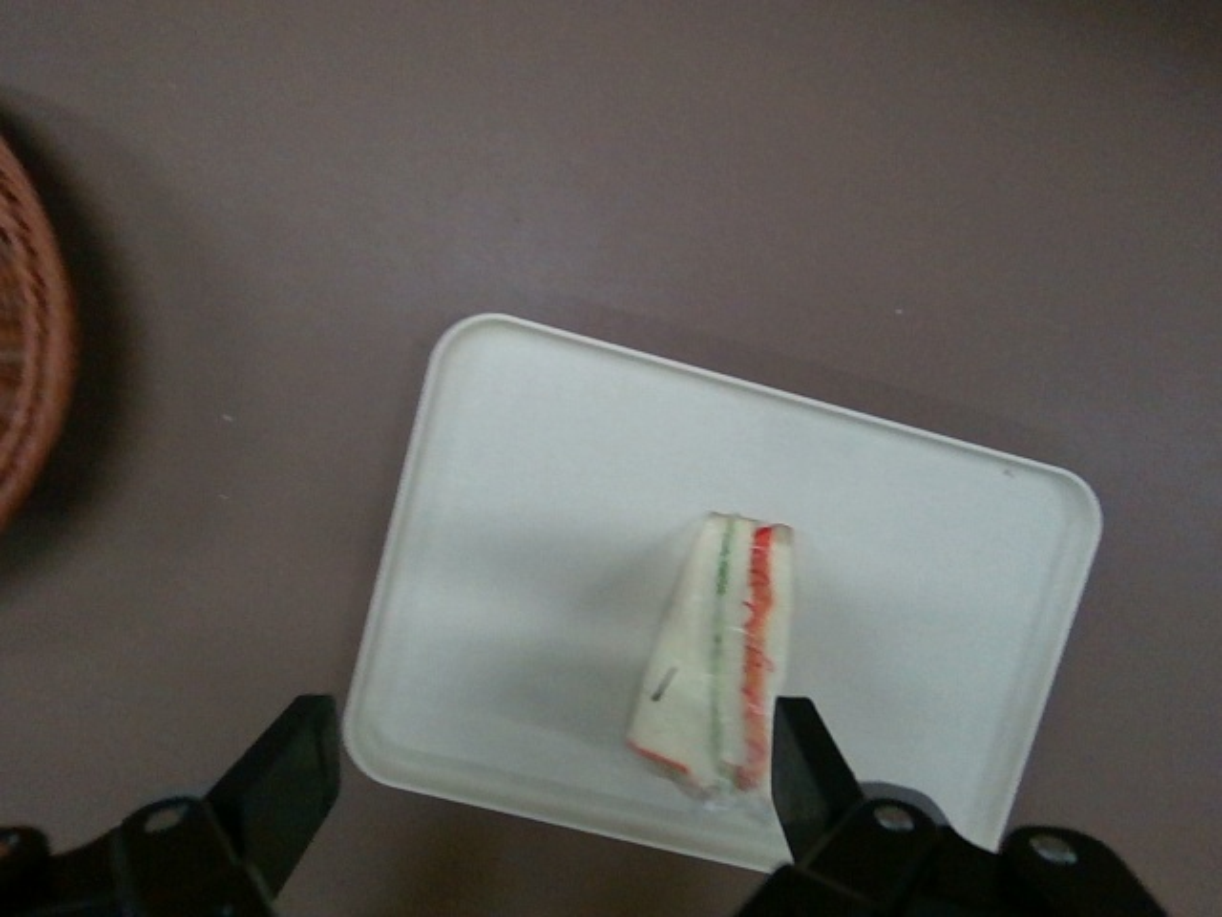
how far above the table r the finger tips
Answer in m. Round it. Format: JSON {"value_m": 0.25}
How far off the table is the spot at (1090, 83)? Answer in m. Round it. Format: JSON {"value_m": 0.00}
